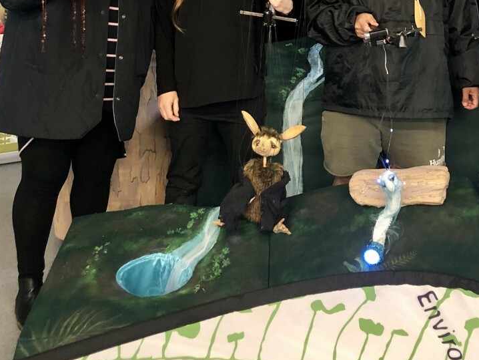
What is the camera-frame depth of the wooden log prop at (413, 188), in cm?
200.8
